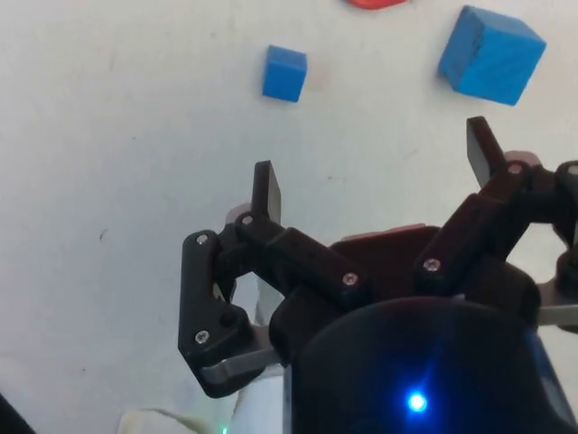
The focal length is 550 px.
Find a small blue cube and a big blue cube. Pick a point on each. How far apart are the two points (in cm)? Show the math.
Small blue cube: at (284, 72), depth ≈ 40.7 cm
Big blue cube: at (492, 53), depth ≈ 38.3 cm
Difference in the image plane ≈ 14.4 cm
Depth difference = 40.7 - 38.3 = 2.4 cm
Straight-line distance = √(difference in the image plane² + depth difference²) = √(14.4² + 2.4²) = 14.6 cm
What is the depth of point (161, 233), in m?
0.53
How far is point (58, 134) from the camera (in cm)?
46.4
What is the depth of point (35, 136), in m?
0.47
